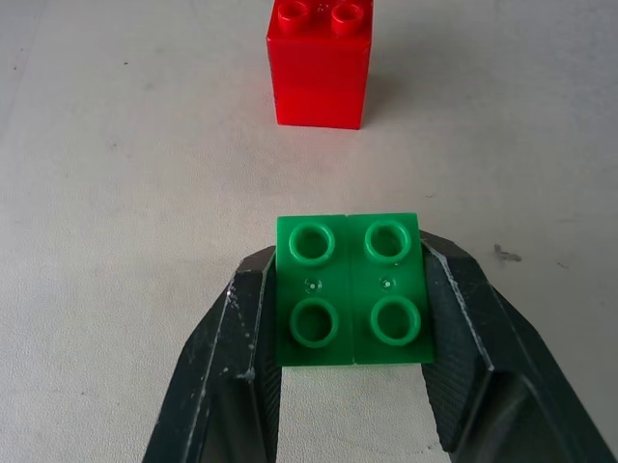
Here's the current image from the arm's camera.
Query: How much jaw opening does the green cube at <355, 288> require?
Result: 1.3 inches
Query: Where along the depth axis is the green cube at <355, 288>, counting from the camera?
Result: 3.2 inches
